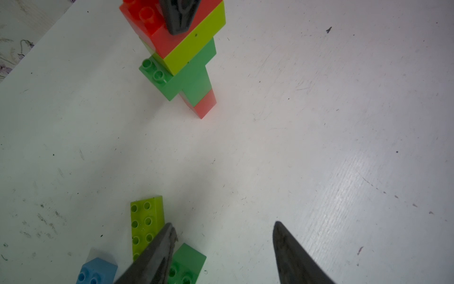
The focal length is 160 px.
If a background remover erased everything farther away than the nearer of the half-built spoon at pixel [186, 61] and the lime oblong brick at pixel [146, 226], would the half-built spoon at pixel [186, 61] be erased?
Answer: no
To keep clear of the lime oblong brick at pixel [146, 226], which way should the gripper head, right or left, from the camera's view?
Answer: right
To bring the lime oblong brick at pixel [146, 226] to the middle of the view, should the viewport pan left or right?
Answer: left
